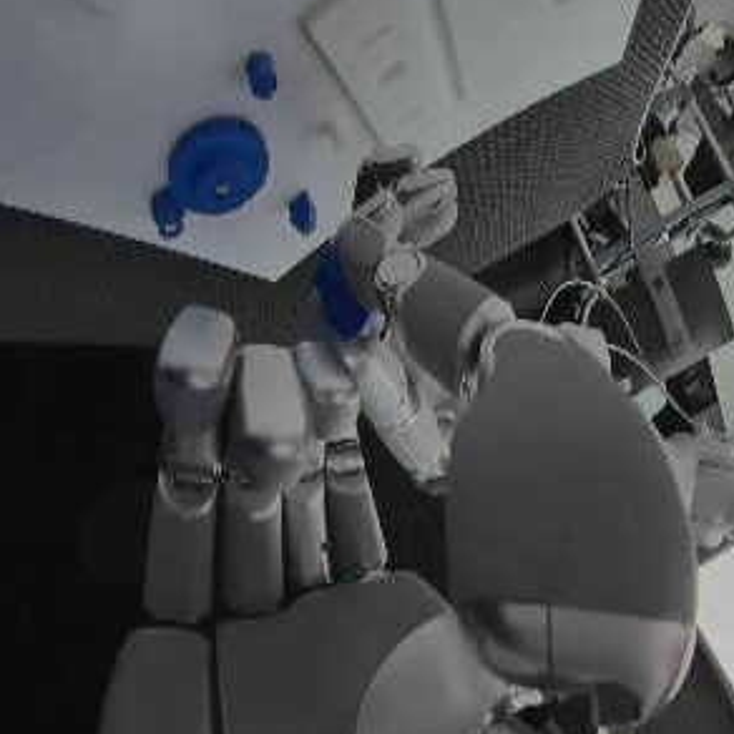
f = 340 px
The distance from the surface at (245, 250) to the surface at (526, 187) is 33.9 centimeters.
Out of the surface at (116, 328) and the surface at (526, 187), closest to the camera is the surface at (116, 328).
Taking depth into account, the surface at (224, 242) and the surface at (116, 328) are 14.0 centimeters apart.
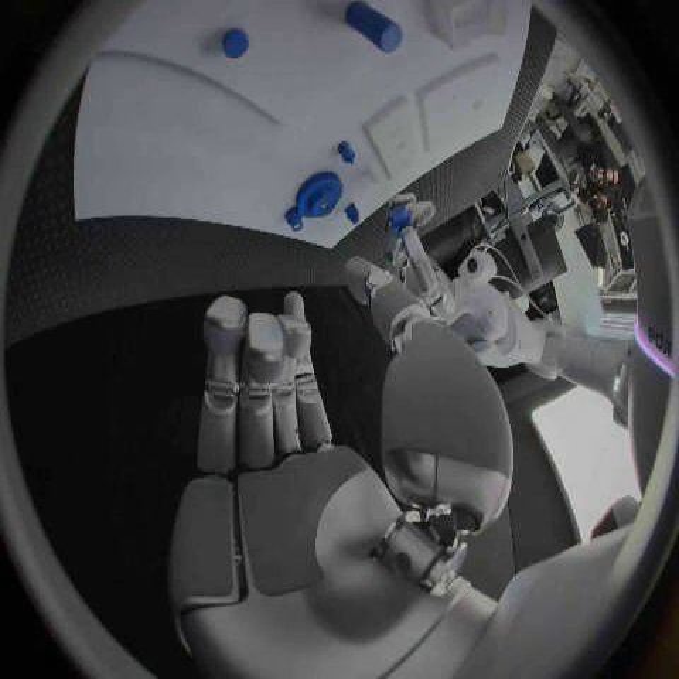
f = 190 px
The distance from the surface at (303, 176) to the surface at (324, 277) is 36.8 centimeters.
Out of the surface at (303, 176) and the surface at (277, 212), closest to the camera is the surface at (303, 176).
Taking depth into account, the surface at (188, 177) and the surface at (372, 153) are 19.6 centimeters apart.
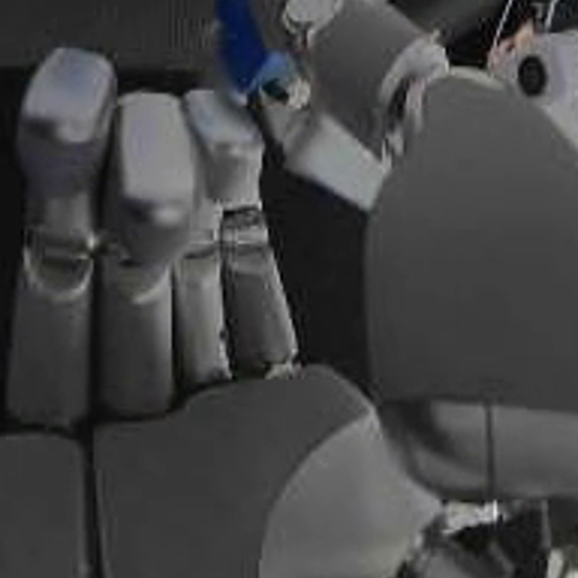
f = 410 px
The distance from the surface at (139, 55) to the surface at (130, 43) is 3.8 centimeters.
Out of the surface at (139, 55) and the surface at (456, 10), closest to the camera is the surface at (139, 55).
Taking depth into account, the surface at (456, 10) and the surface at (185, 34) are 112.3 centimeters apart.
